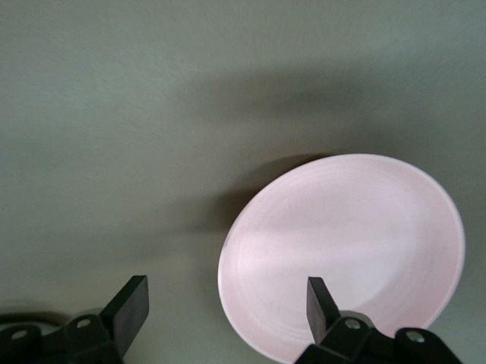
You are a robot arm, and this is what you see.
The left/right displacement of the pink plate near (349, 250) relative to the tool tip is 10.2 centimeters right.
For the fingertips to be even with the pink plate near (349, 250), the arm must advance 9.3 centimeters.
